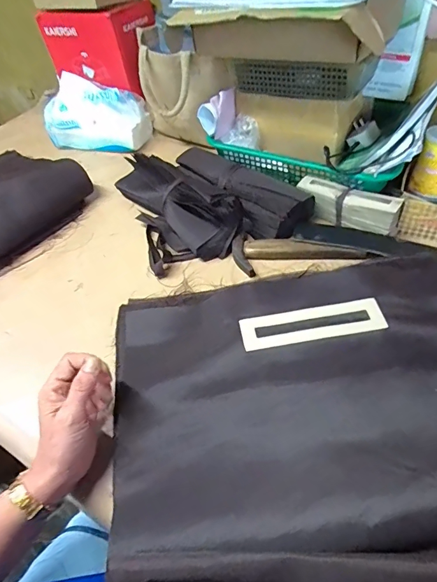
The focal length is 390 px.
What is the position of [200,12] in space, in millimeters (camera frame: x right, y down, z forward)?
(-26, -400, 566)

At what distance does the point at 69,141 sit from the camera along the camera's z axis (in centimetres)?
89.6

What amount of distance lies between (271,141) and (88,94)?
0.42 meters

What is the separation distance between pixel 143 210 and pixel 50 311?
245 millimetres

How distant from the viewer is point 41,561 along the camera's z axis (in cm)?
44.6

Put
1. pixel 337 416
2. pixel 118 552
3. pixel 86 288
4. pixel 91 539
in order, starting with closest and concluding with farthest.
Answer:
pixel 118 552 → pixel 337 416 → pixel 91 539 → pixel 86 288

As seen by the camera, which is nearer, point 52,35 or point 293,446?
point 293,446

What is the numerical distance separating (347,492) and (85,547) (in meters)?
0.31

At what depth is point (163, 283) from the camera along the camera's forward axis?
1.943 feet

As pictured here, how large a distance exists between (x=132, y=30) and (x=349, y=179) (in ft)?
1.87

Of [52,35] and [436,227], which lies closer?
[436,227]

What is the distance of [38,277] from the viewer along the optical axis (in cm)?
62.5

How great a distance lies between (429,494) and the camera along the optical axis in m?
0.34

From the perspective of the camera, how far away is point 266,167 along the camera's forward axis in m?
0.71

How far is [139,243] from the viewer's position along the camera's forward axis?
0.65 m

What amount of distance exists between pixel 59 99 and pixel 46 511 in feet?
2.75

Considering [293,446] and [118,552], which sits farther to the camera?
[293,446]

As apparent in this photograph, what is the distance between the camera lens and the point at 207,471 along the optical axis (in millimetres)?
373

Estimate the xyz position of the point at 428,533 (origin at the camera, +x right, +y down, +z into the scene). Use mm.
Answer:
(174, 201, 328)

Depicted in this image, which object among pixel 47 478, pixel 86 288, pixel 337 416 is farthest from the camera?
pixel 86 288

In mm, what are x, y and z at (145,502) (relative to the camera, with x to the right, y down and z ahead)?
(-65, 189, 354)

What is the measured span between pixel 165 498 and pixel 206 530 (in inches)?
1.80

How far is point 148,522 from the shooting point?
0.34 m
